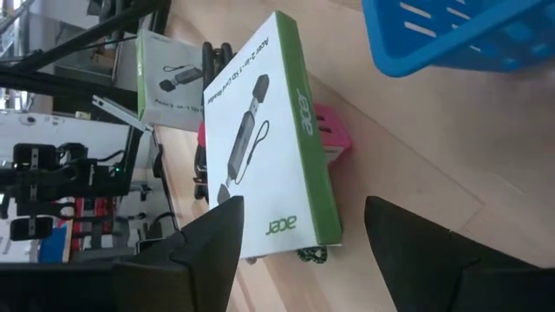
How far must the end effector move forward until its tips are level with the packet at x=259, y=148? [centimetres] About 3.6 centimetres.
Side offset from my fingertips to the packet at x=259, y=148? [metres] My estimate is 0.020 metres left.
